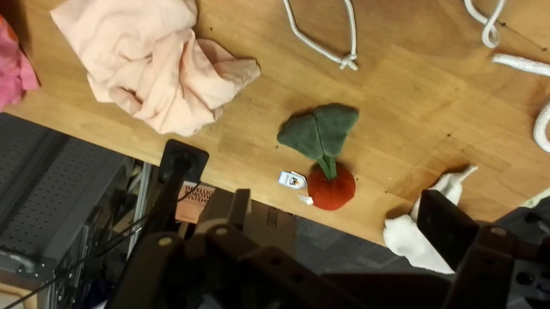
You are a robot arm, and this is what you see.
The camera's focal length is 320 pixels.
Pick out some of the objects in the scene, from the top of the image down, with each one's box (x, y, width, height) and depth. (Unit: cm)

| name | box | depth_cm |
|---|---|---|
| peach cloth | [51, 0, 209, 136] | 42.5 |
| white rope | [283, 0, 75, 70] | 41.5 |
| white rope | [464, 0, 42, 48] | 38.6 |
| pink cloth | [0, 15, 39, 96] | 47.5 |
| red plush cherry toy | [308, 164, 48, 46] | 51.3 |
| white cloth | [383, 166, 95, 108] | 61.5 |
| orange book | [175, 182, 40, 42] | 118.9 |

